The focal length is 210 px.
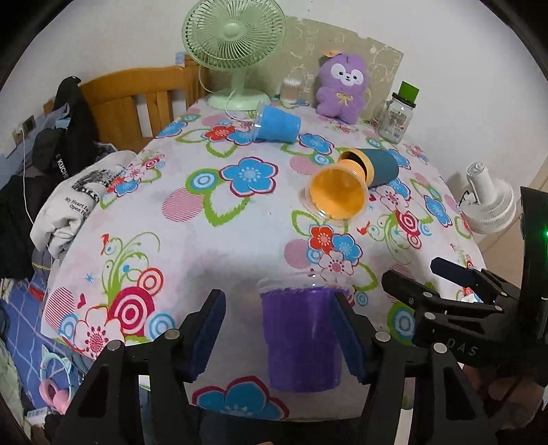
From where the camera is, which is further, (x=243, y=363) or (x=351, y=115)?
(x=351, y=115)

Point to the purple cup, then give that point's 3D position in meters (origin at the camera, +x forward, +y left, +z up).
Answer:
(300, 337), at (0.120, -0.015, -0.061)

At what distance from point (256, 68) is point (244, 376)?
27.80 inches

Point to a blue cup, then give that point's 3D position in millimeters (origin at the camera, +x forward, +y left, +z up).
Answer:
[277,123], at (320, -3, 196)

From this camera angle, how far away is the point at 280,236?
23.8 cm

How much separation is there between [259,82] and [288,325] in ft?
2.176

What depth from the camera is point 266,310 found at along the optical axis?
0.461 ft

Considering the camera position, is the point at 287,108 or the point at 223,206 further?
the point at 287,108

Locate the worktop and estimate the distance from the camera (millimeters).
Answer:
(240,253), 217 millimeters

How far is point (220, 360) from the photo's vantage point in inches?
6.00

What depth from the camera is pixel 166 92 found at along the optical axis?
497 mm

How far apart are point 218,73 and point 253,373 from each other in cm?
72.8

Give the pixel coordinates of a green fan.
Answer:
(235, 38)

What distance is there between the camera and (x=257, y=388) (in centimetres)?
14.2

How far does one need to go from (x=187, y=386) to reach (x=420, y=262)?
31.4 centimetres

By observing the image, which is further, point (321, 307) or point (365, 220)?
point (365, 220)

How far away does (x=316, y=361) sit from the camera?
0.114m

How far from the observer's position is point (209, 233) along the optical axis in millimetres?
227

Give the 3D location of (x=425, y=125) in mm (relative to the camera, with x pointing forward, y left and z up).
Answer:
(528, -533, 403)

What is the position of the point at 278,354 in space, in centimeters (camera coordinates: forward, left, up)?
(12.5, -0.2, -7.7)

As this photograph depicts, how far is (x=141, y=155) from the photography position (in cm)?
29.9

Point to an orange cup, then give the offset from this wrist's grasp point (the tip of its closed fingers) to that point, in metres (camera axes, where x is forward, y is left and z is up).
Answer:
(337, 197), offset (0.140, -0.083, 0.090)

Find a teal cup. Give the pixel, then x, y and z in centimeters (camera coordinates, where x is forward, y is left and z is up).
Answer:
[380,166], at (28.6, -16.3, 11.3)
